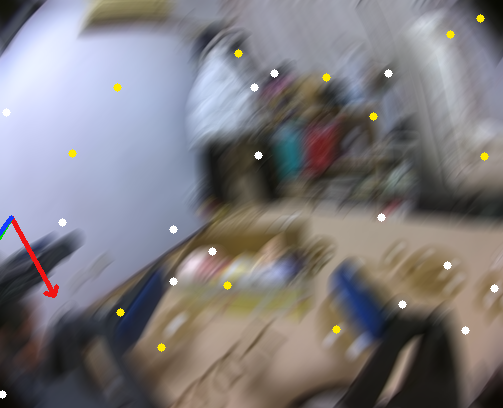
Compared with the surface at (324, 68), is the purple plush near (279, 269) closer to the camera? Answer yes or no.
yes
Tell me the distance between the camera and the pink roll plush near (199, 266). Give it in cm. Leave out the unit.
32.8
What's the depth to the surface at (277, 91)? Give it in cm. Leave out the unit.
107.2
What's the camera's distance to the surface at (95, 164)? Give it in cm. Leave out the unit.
91.5
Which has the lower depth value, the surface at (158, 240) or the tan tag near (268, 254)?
tan tag near (268, 254)
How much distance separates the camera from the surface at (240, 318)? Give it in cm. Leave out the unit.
32.8
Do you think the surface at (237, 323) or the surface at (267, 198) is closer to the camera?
surface at (237, 323)
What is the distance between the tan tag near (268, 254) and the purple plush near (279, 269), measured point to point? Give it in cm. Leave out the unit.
3.3
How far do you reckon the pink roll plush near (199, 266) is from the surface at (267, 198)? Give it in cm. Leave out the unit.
113.1
